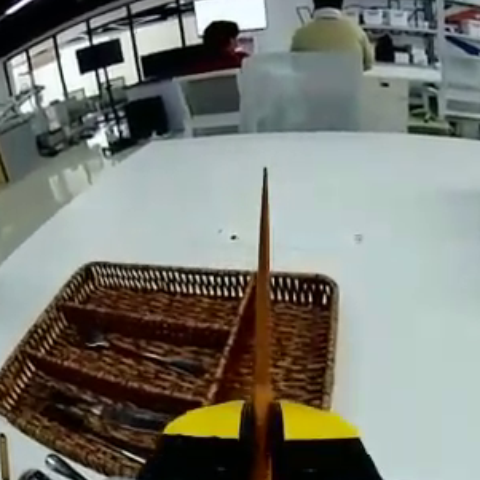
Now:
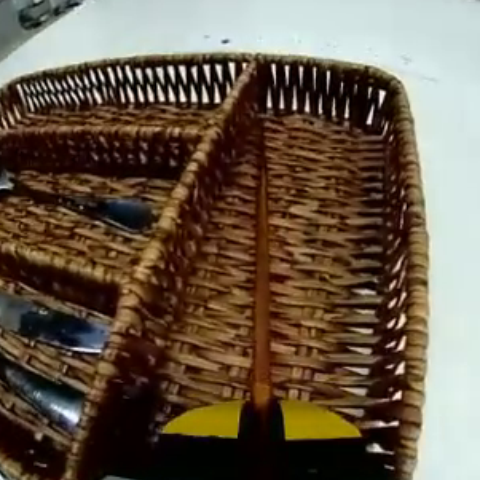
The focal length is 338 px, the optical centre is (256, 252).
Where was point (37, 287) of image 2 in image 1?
[138, 405]
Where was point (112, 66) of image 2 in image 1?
[166, 270]
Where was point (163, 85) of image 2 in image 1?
[199, 284]
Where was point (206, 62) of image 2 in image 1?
[225, 275]
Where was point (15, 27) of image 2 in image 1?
[33, 153]
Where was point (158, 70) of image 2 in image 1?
[196, 277]
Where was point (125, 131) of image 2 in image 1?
[186, 324]
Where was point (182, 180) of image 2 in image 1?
[222, 355]
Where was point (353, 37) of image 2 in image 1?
[323, 220]
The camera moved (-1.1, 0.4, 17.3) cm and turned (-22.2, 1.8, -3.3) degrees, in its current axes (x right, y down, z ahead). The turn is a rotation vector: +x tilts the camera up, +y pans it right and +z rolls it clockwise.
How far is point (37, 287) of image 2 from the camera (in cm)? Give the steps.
Match in image 1: (138, 405)
Lens distortion: too large to triangulate
Depth ≈ 15.5 cm
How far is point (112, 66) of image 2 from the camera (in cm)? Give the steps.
Match in image 1: (166, 270)
Lens distortion: too large to triangulate
Depth ≈ 22.0 cm
